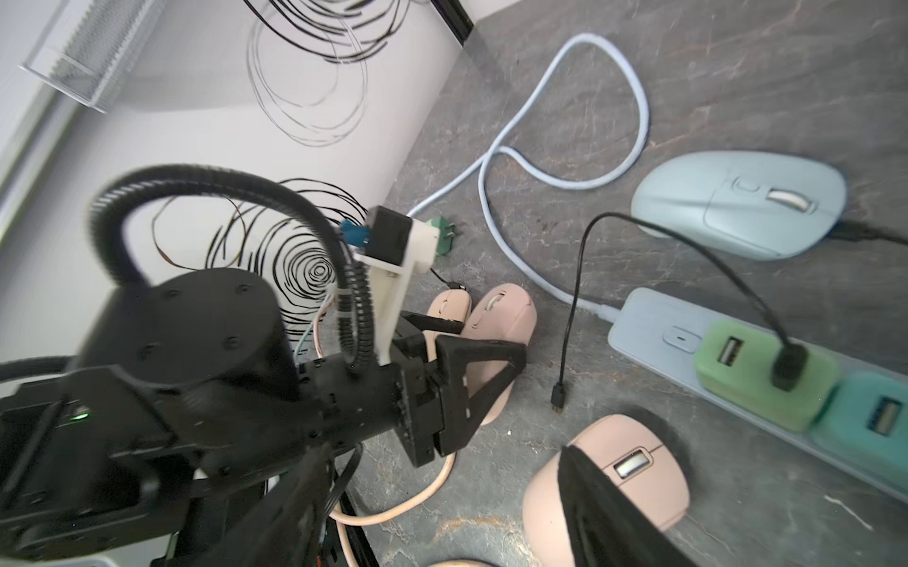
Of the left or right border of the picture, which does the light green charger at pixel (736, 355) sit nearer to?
right
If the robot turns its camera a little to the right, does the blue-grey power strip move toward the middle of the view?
yes
